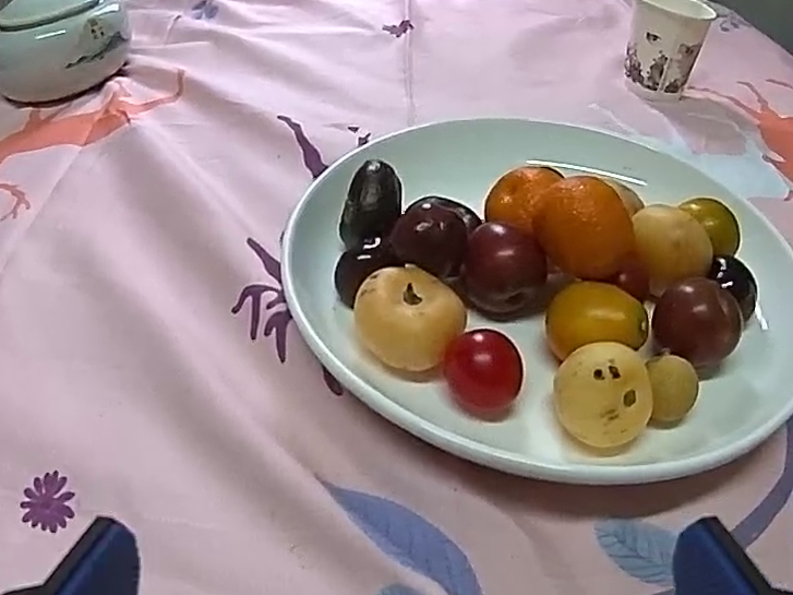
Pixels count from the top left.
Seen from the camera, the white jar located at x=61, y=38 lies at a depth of 47.2 centimeters.
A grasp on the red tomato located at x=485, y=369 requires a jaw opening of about 3.0 centimeters.
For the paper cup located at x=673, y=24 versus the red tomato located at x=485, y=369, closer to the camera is the red tomato.
